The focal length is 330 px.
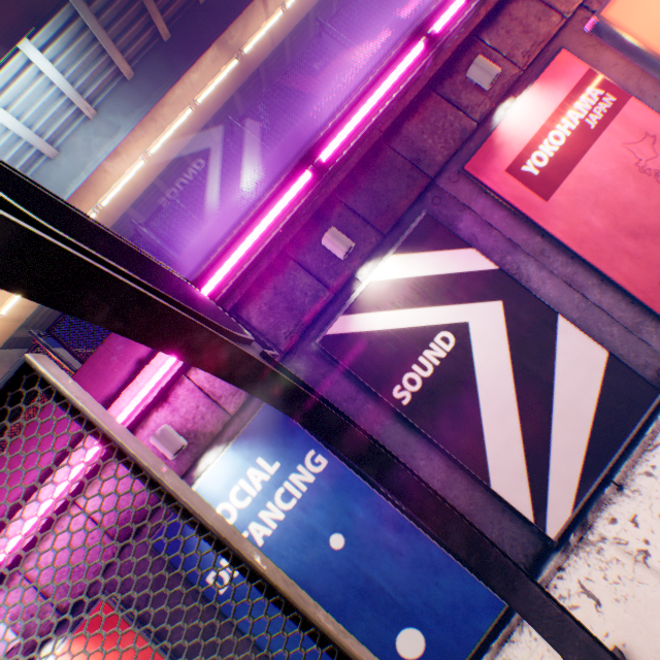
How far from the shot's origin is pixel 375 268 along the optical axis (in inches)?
199

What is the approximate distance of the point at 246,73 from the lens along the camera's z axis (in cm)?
1270

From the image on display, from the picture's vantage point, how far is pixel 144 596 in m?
4.72

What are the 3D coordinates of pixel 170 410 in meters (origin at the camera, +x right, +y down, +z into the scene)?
(-2.39, 1.21, 4.95)

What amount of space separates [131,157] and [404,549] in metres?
13.5

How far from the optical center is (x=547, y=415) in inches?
187

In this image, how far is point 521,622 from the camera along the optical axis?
4.46 m

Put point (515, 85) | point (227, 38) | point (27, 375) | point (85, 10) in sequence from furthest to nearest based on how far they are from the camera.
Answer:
1. point (227, 38)
2. point (85, 10)
3. point (515, 85)
4. point (27, 375)

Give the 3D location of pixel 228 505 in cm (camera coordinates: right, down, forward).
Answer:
(-145, 250, 470)

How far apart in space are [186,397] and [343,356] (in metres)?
2.45

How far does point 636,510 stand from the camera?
4.21 meters

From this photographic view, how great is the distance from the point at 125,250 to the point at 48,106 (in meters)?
11.0

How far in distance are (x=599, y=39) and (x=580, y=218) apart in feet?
10.1

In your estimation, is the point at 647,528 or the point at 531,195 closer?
the point at 647,528

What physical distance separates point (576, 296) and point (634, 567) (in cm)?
350

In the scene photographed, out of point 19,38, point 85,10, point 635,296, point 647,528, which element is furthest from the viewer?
point 85,10

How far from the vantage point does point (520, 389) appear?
4.79 metres

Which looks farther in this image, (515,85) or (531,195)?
(515,85)

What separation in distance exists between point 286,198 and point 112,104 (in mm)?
10731

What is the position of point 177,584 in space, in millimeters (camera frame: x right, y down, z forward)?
(-2184, 3650, 4738)

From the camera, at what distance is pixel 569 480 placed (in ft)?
15.3

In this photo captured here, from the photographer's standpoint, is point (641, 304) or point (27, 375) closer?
point (27, 375)

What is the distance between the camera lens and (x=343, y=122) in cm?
436
